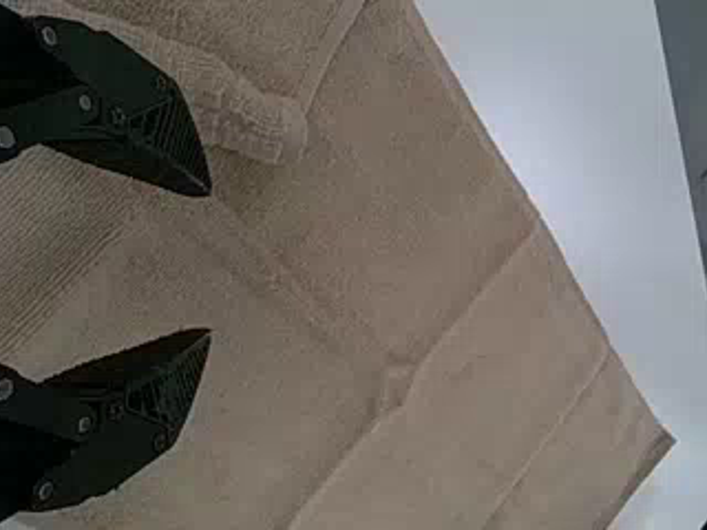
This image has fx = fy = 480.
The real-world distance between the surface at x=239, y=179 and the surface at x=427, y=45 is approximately one hundred thirty-five millimetres.
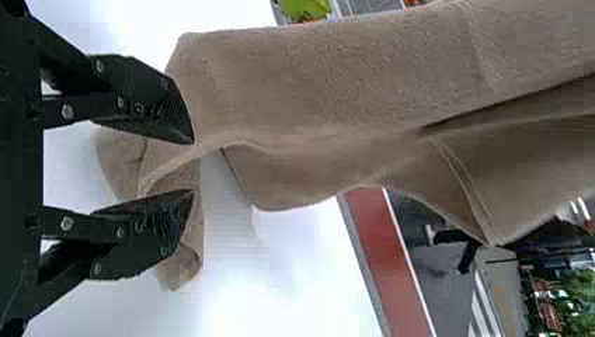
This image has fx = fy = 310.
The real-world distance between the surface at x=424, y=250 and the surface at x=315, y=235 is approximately three thousand four hundred seventy-three millimetres.
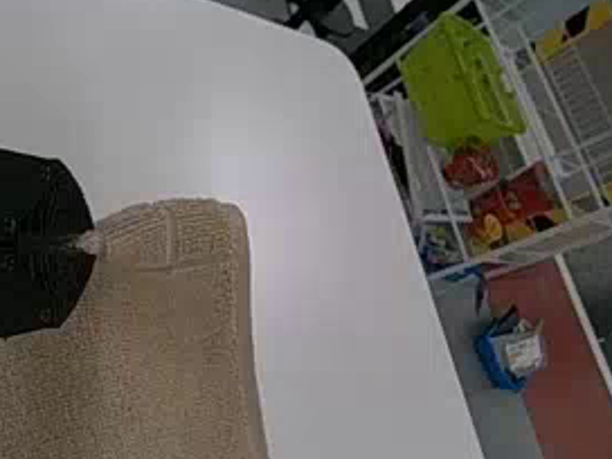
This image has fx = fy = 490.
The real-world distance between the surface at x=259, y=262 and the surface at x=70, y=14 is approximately one hundred ninety-three millimetres.
